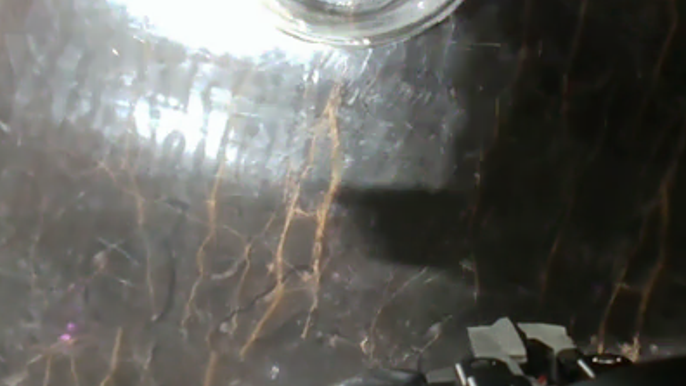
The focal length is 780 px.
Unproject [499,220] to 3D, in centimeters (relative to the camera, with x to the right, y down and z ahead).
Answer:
(6.8, 1.2, 33.5)

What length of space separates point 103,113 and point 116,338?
9.8cm

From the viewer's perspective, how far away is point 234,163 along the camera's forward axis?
0.329m

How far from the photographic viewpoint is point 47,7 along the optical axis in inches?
12.33

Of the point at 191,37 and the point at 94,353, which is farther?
the point at 94,353

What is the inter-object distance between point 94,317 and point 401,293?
13.2cm

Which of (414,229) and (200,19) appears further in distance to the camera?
(414,229)

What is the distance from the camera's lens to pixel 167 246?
337mm

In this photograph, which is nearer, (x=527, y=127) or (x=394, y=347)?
(x=527, y=127)

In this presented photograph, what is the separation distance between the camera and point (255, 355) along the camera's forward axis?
1.148 feet

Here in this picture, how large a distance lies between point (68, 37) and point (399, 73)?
0.434ft

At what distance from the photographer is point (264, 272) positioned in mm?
341

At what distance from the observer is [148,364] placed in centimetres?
35.1

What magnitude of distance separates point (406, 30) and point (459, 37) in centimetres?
2.2

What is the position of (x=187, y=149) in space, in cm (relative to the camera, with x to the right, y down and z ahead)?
(-6.4, -1.8, 32.7)

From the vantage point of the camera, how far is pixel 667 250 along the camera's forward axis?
33.9 cm

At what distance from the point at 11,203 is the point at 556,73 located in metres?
0.232

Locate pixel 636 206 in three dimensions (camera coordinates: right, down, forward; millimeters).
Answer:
(127, 6, 334)

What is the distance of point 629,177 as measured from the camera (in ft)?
1.085

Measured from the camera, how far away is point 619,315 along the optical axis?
1.136 feet

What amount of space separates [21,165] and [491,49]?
19.8 cm
